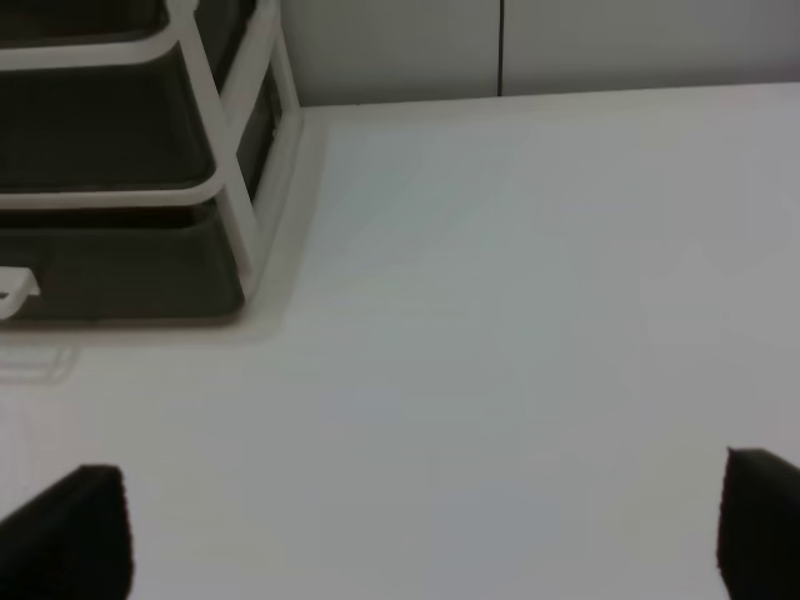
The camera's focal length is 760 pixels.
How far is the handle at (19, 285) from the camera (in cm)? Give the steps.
True size ≈ 2.8 cm
Edges: (19, 268), (19, 309)
Size in the image = 309 - 268 = 41 px
Distance from the camera = focal length · true size / size in the image = 760 · 2.8 / 41 = 51.9 cm
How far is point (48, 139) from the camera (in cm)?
45.0
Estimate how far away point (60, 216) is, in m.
0.49
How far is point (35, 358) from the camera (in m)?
0.52
